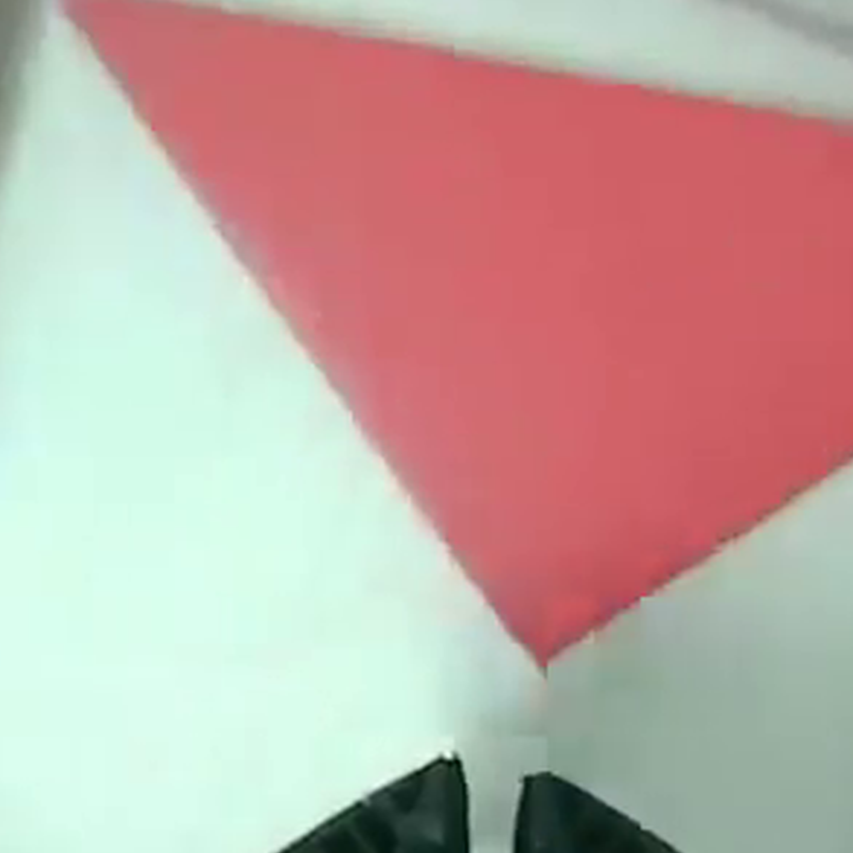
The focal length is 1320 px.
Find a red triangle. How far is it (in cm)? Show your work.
Location: (615, 312)
Edges: (542, 659), (645, 92)
Size in the image = sqrt((645 - 542)**2 + (659 - 92)**2) = 576 px
Real size ~ 5.2 cm
Depth = focal length * real size / size in the image = 1320 * 5.2 / 576 = 11.9 cm
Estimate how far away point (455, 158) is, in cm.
11.7
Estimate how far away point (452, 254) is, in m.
0.119
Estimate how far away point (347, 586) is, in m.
0.130
